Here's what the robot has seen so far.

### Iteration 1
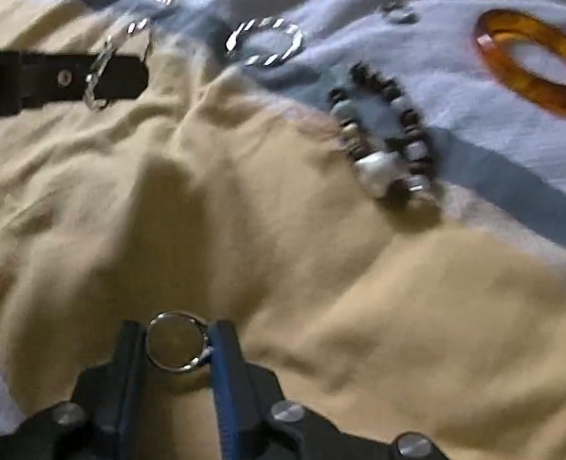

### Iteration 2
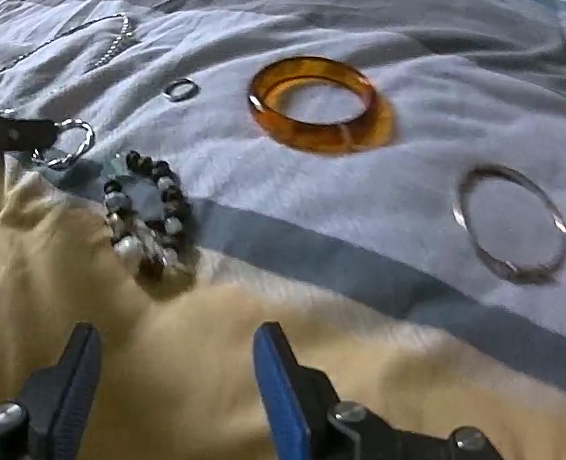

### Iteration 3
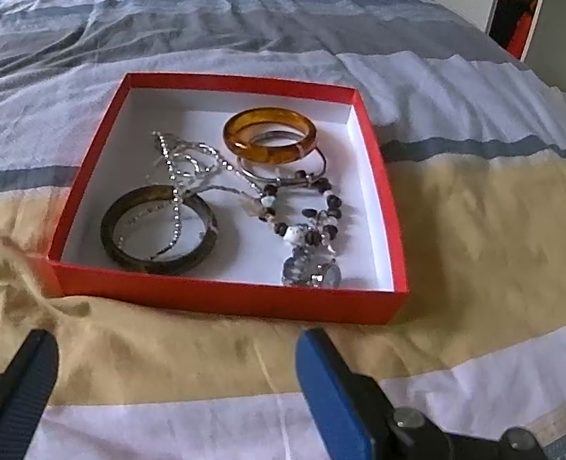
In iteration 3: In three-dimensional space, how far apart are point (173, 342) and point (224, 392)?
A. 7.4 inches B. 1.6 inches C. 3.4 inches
B.
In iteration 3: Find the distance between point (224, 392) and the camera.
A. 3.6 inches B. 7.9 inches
B.
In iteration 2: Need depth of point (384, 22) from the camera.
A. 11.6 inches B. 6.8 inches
A.
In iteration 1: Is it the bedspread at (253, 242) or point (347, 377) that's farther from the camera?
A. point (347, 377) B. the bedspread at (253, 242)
B.
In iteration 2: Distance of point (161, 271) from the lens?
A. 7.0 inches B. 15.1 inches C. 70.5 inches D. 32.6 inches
A.
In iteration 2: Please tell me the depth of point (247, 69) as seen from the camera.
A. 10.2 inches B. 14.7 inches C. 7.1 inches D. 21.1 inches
A.
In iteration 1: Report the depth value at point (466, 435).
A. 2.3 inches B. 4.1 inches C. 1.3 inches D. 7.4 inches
B.
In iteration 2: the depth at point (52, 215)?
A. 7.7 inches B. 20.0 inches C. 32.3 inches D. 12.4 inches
A.
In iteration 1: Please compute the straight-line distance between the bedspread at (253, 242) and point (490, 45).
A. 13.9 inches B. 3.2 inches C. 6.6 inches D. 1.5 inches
C.
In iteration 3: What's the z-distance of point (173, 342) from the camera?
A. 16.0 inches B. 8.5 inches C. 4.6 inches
B.
